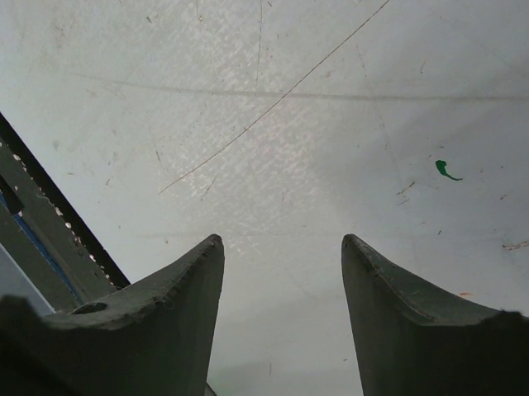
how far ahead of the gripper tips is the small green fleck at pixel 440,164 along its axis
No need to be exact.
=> 25 millimetres.
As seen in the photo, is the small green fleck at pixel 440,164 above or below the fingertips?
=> Above.
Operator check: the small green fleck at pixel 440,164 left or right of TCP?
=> Right.
